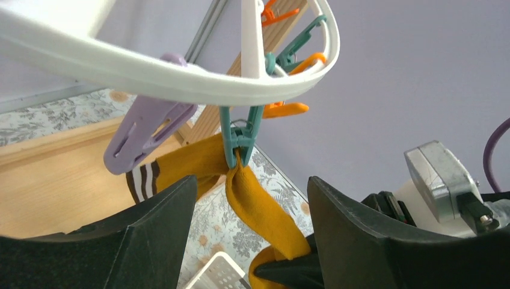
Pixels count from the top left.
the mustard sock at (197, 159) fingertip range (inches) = 2.7
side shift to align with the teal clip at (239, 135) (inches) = left by 0.3
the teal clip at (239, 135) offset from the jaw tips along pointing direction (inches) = 1.1
